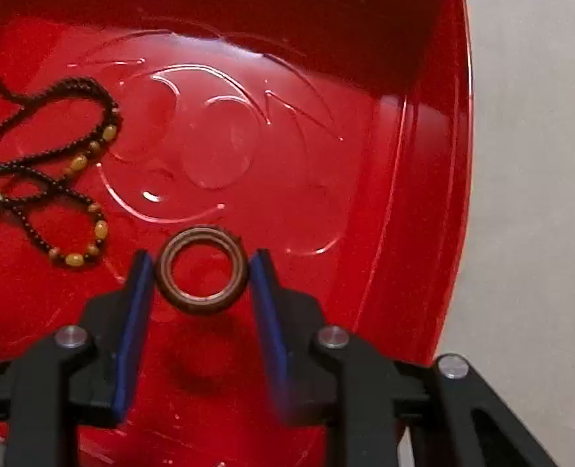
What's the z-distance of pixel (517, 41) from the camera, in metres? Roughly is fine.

0.21 metres, roughly.

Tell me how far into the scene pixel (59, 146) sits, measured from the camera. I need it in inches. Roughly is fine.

Approximately 6 inches.

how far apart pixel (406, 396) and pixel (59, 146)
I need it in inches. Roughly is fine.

About 7 inches.

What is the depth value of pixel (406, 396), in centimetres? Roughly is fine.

Roughly 8 centimetres.

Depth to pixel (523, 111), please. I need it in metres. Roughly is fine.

Pixel (523, 111) sits about 0.20 metres away.

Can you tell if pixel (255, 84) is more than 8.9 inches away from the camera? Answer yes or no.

no

